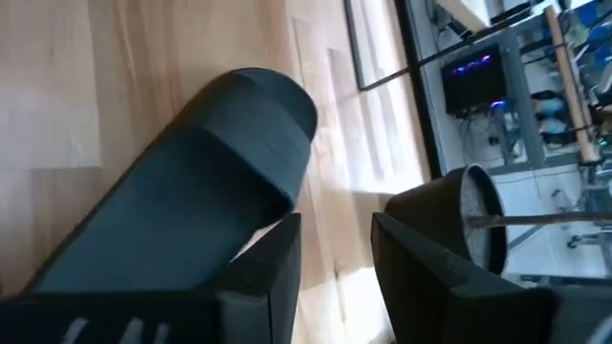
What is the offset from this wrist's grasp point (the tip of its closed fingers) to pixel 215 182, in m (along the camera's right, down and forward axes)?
(-0.069, -0.012, 0.080)

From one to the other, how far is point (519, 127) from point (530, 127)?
0.477 feet

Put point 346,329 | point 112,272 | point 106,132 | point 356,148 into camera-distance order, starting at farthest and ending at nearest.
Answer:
point 356,148
point 346,329
point 106,132
point 112,272

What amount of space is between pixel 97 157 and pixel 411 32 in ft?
1.522

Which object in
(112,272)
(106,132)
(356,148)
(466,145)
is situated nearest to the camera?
(112,272)

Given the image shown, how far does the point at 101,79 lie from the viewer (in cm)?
19.1

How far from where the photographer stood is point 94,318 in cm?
3.5

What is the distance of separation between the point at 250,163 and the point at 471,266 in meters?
0.136

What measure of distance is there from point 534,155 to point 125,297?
3.376 m

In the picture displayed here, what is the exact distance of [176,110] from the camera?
220 millimetres

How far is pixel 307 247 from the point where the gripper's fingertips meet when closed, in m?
0.175

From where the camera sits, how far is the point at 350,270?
0.308m

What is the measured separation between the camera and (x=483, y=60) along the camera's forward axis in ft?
8.572

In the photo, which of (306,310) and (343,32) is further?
(343,32)

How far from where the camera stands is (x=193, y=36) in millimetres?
240

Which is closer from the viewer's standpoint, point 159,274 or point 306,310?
point 159,274

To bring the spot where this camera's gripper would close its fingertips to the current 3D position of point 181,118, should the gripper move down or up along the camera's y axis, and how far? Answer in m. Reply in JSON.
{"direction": "up", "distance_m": 0.052}

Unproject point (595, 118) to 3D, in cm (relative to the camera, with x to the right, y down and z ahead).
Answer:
(241.7, -47.0, 260.9)

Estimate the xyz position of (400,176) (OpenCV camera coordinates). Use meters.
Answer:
(0.116, 0.004, 0.404)

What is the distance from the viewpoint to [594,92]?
2619 millimetres

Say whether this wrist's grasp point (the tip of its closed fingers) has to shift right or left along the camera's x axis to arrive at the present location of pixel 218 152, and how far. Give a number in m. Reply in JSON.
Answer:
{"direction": "left", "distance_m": 0.064}

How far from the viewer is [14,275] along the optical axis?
15.0 cm

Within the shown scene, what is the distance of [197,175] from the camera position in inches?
7.27

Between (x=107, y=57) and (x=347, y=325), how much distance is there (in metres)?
0.289

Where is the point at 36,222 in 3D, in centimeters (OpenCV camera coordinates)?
(-14.2, 2.5, 15.9)

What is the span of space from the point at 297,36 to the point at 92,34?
187mm

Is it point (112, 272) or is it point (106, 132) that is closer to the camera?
point (112, 272)
